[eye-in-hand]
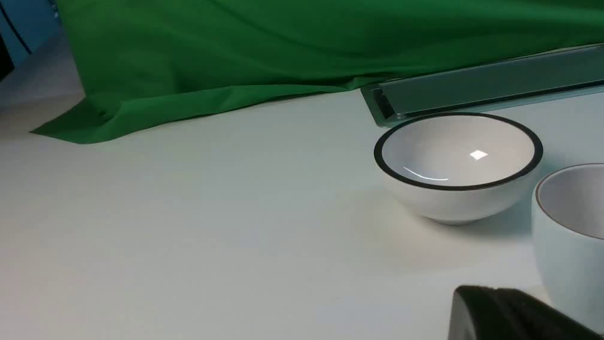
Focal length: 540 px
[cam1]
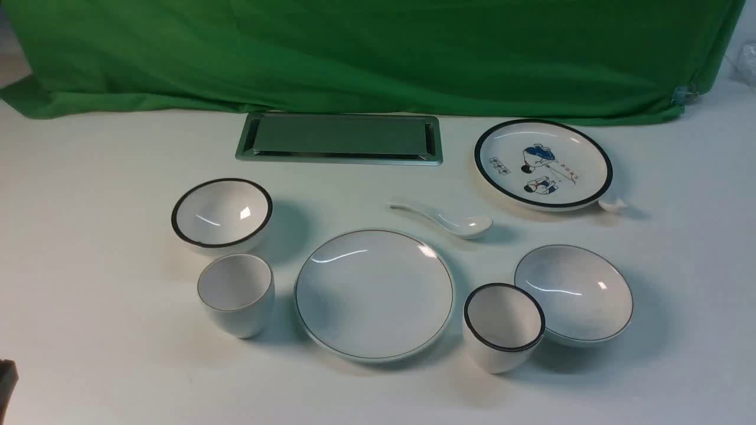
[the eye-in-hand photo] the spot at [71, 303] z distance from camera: 0.387 metres
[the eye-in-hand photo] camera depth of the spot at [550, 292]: 0.305 metres
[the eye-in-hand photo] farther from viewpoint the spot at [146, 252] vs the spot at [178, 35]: the spot at [178, 35]
